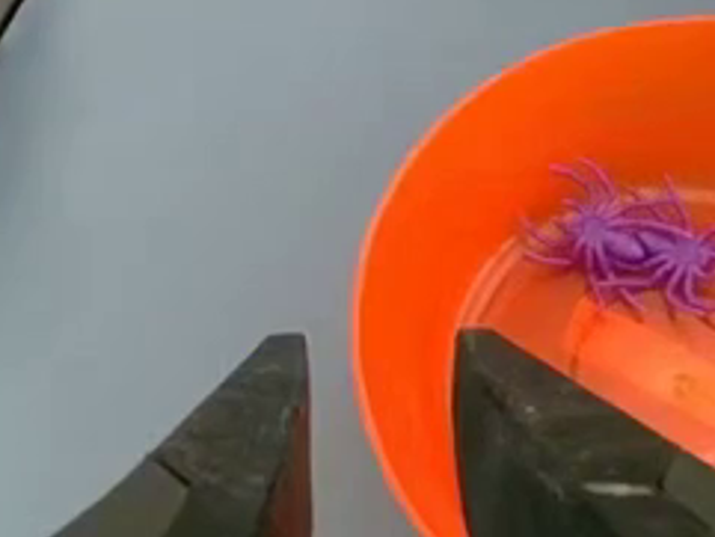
The purple spider at (x=642, y=244) lies at roughly 20.5 cm from the camera.
Pixel (x=132, y=241) is more remote from the camera than pixel (x=390, y=286) by 5.7 cm.
Along the camera's viewing axis, pixel (x=72, y=206) is 24.7 cm out.
Relative to the camera, pixel (x=464, y=229) sits at a depth of 20.2 cm.
Comparing pixel (x=615, y=378) with pixel (x=108, y=28), the object at greater depth is pixel (x=108, y=28).
Straight-line distance, pixel (x=464, y=229) to the purple spider at (x=642, y=244): 3.7 cm.
The distance of pixel (x=615, y=378) from pixel (x=390, y=286) is about 5.2 cm.
